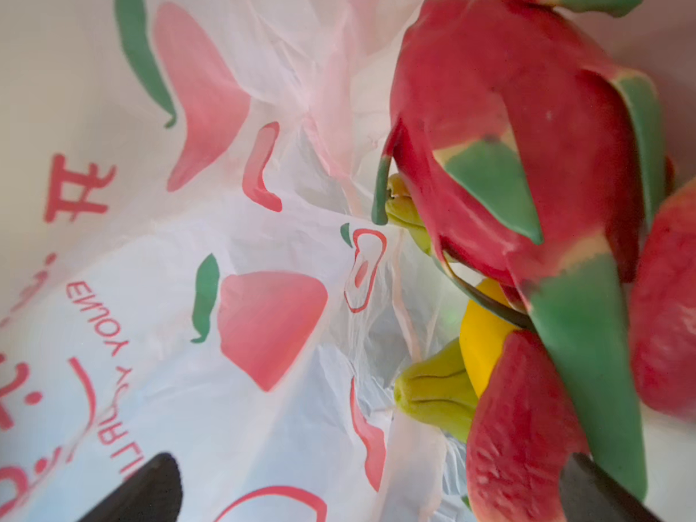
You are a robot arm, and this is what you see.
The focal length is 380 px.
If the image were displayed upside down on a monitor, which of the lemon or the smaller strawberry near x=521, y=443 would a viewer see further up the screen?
the smaller strawberry
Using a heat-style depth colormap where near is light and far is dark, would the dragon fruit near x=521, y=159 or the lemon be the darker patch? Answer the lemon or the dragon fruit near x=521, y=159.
the lemon
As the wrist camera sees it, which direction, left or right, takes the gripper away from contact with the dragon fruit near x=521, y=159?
left
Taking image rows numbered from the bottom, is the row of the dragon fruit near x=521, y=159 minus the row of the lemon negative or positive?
positive
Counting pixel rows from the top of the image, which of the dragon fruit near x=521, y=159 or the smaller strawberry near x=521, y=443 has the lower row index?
the dragon fruit
